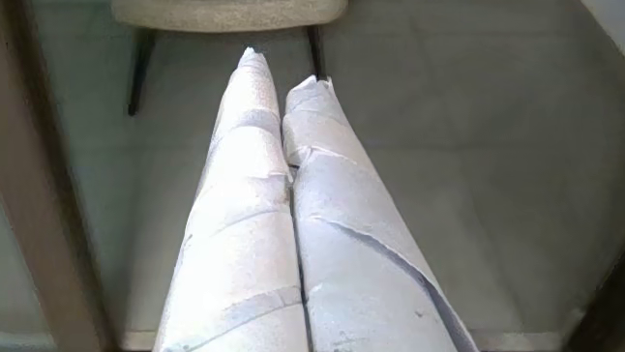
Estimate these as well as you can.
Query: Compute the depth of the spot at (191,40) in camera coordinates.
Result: about 202.4 centimeters
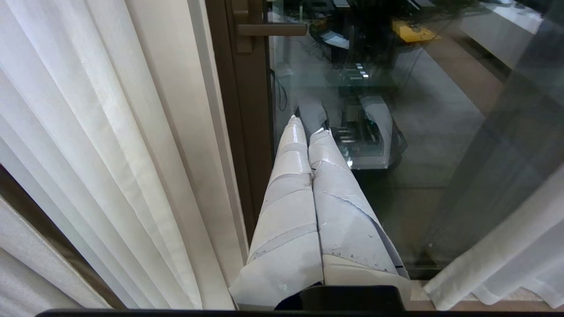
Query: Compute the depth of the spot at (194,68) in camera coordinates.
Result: about 44.4 centimeters
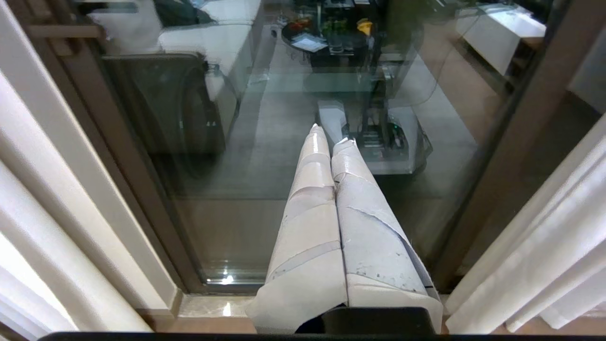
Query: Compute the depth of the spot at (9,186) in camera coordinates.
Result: about 38.8 centimeters
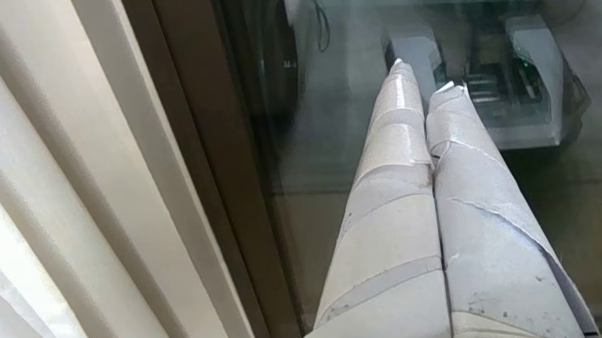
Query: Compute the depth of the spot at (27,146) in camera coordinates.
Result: about 49.6 centimeters
